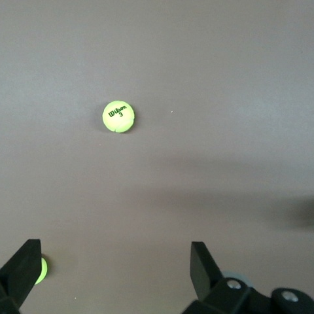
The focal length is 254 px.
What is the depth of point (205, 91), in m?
0.581
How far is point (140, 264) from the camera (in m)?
0.637
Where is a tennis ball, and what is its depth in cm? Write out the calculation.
Pixel: (117, 117)
Opposite edges: (102, 117), (135, 117)
Span in pixels = 135 - 102 = 33 px
True span ≈ 6.9 cm
Depth = focal length * true span / span in pixels = 254 * 6.9 / 33 = 53.1 cm
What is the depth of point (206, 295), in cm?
9.7
